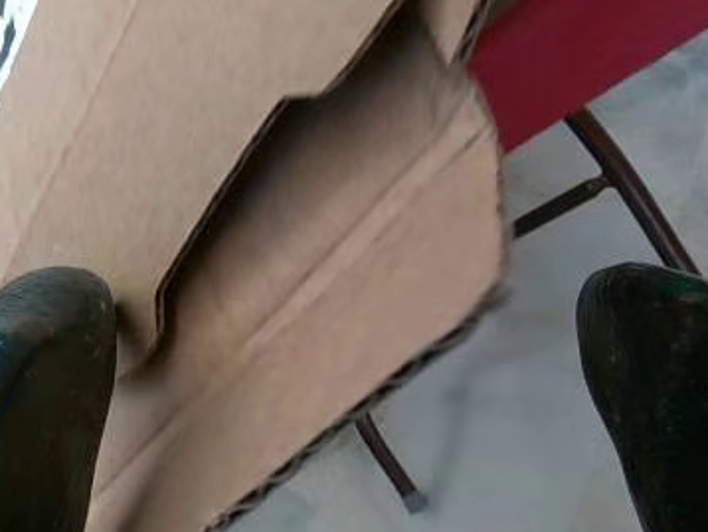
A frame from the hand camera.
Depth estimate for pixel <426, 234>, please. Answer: Approx. 7.6 centimeters
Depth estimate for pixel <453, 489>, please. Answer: Approx. 95.0 centimeters
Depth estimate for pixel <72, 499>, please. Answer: Approx. 7.7 centimeters
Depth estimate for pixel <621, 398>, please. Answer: Approx. 9.1 centimeters
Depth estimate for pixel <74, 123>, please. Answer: Approx. 12.5 centimeters
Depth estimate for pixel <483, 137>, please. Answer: Approx. 7.4 centimeters
